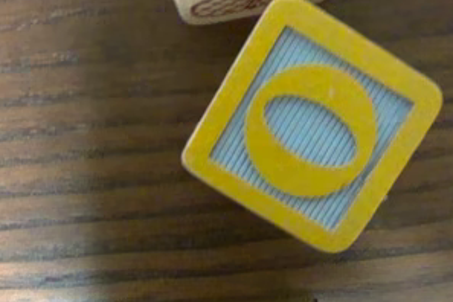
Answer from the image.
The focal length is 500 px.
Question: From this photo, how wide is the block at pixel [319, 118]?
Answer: Around 2.9 cm.

